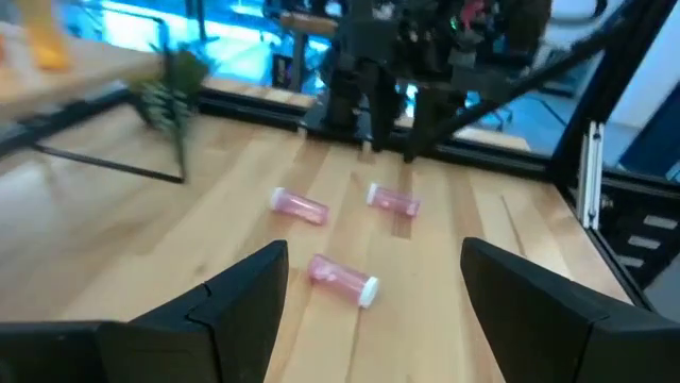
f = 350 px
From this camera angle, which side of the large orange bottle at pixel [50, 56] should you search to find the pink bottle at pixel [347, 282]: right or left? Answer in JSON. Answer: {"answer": "right"}
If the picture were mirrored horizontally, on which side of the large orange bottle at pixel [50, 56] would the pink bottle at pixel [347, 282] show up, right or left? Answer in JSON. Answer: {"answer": "left"}
